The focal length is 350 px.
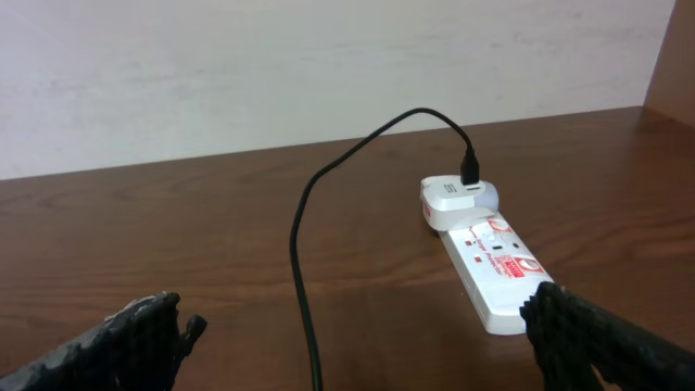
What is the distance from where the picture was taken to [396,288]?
32.0cm

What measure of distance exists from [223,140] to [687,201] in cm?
63.7

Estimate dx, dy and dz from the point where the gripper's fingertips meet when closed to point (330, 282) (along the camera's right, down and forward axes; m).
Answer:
(-0.013, 0.050, 0.241)

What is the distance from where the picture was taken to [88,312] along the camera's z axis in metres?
0.34

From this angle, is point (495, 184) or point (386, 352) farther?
point (495, 184)

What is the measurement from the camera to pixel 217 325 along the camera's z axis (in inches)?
12.09

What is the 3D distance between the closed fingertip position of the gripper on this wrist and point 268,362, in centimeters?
20.8

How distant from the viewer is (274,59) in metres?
0.55

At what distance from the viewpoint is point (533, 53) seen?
57.1 cm

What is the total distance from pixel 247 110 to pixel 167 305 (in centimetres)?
53.8

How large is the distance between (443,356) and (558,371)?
0.637 feet

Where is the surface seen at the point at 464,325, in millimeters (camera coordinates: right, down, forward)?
(96, 105, 280)

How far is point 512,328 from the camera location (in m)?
0.26

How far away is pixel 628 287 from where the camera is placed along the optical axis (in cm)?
29.4

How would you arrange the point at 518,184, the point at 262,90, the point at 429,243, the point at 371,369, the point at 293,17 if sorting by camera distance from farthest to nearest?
the point at 262,90 > the point at 293,17 > the point at 518,184 > the point at 429,243 > the point at 371,369

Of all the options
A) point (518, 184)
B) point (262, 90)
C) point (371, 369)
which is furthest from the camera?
point (262, 90)

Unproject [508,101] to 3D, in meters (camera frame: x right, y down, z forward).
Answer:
(0.286, -0.160, 0.609)

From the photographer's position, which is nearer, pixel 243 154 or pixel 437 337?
pixel 437 337

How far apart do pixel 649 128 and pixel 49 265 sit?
84.9 centimetres

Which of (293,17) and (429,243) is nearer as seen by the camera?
(429,243)

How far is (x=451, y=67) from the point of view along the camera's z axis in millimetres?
575

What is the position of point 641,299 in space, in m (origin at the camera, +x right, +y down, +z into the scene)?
(0.241, 0.086, 0.283)

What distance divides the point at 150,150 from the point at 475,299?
57.4 centimetres

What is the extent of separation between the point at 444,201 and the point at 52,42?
0.60 metres

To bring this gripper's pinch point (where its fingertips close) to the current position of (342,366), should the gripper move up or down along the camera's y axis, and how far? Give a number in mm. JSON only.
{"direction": "down", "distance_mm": 94}

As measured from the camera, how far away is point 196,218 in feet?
1.50

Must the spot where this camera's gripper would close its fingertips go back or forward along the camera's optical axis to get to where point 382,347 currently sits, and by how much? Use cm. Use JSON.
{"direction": "forward", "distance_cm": 17.7}
